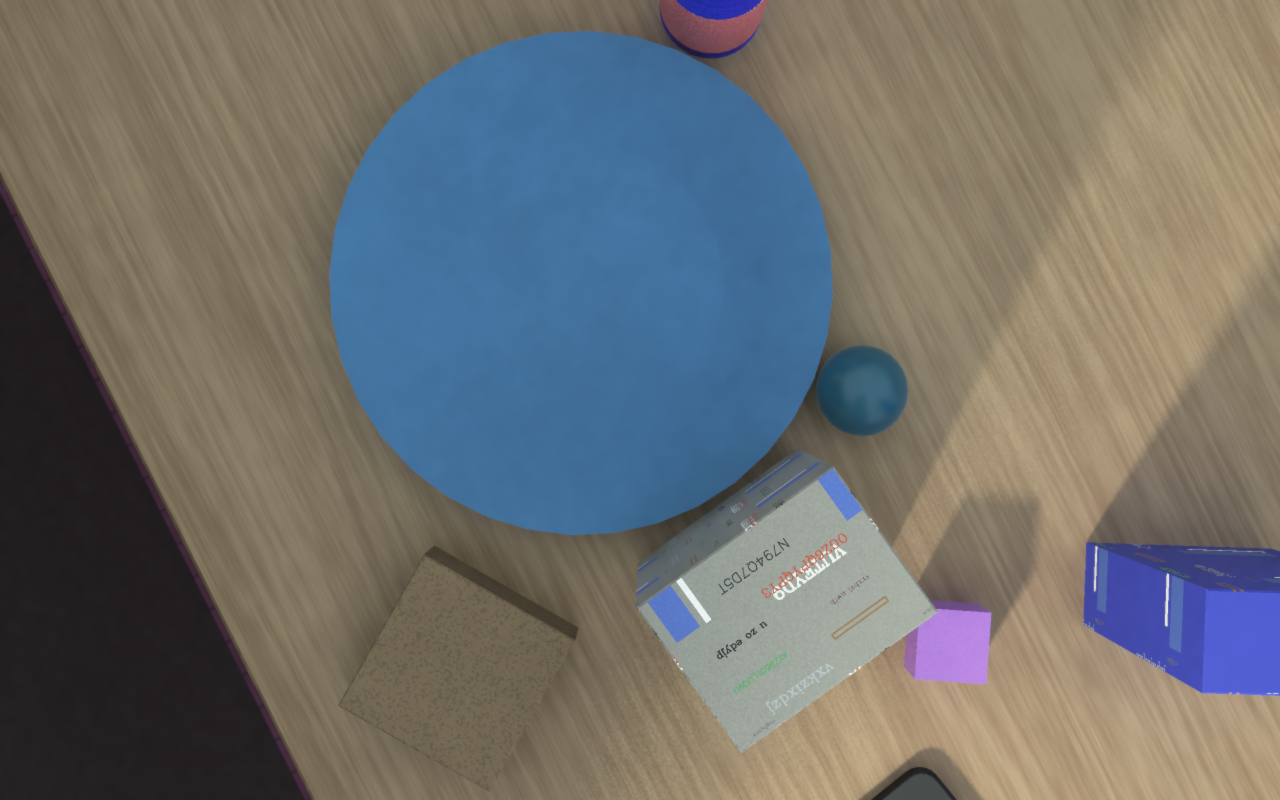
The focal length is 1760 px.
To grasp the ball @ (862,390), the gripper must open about 0.042 metres.
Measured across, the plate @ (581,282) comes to 0.234 metres.
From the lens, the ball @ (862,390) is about 0.802 metres away.
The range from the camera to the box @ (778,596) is 0.684 metres.
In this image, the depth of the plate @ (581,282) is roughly 0.840 metres.
